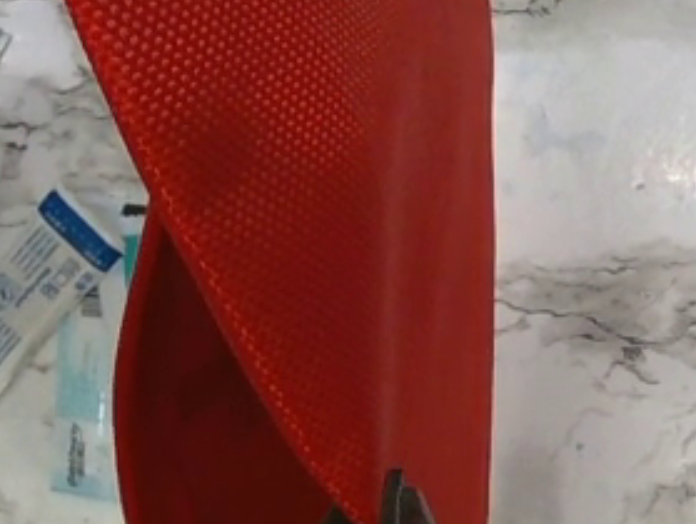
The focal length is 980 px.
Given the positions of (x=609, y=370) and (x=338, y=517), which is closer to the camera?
(x=338, y=517)

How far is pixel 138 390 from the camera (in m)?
0.154

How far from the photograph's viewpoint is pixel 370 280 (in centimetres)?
11.8

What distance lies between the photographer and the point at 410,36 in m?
0.137

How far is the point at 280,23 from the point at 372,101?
1.7 centimetres

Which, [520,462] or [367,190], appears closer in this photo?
[367,190]

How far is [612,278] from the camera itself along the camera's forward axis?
29.1cm

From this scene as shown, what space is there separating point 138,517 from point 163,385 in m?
0.024

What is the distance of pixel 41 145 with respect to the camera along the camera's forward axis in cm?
33.0

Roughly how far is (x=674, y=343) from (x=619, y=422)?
0.096 feet

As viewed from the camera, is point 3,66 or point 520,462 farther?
point 3,66

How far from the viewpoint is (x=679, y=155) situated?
0.942 ft

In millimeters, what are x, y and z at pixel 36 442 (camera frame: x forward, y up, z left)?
(331, -61, 104)

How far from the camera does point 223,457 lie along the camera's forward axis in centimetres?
16.2

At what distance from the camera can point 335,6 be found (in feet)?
0.393

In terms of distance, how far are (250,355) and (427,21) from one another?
2.51 inches

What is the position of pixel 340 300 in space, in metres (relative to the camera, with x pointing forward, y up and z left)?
(0.113, -0.005, 0.001)
